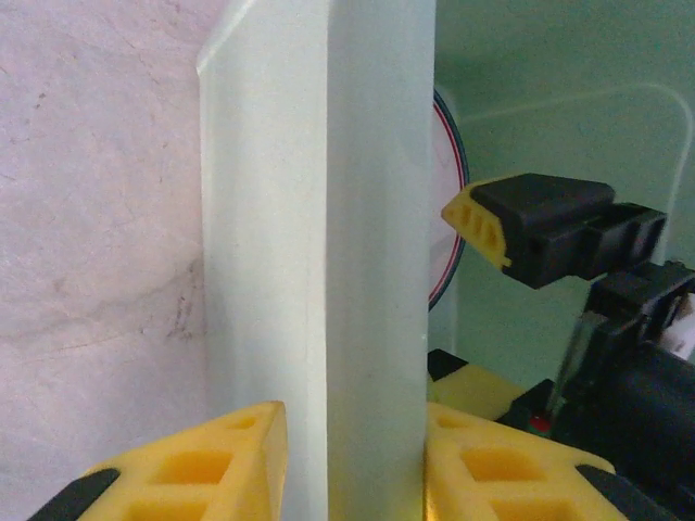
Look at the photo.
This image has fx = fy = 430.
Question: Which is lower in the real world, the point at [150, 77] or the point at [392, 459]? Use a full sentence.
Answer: Of the point at [150, 77] and the point at [392, 459], the point at [150, 77] is lower.

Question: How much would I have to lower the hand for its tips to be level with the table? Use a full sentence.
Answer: To bring its tips level with the table, the hand must descend 164 mm.

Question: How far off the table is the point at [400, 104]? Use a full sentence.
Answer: Relative to the table, the height of the point at [400, 104] is 189 mm.

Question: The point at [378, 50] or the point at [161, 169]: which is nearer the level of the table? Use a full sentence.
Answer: Of the point at [378, 50] and the point at [161, 169], the point at [161, 169] is lower.

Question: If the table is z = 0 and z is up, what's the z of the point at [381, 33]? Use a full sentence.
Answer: Relative to the table, the height of the point at [381, 33] is 188 mm.

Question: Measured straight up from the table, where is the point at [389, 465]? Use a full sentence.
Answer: The point at [389, 465] is 187 mm above the table.

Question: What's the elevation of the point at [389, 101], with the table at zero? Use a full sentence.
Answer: The point at [389, 101] is 188 mm above the table.

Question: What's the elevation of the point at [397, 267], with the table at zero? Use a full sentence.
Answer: Relative to the table, the height of the point at [397, 267] is 188 mm.

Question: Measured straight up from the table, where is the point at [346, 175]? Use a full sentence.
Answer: The point at [346, 175] is 185 mm above the table.

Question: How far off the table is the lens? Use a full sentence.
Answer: The camera is 239 mm above the table.

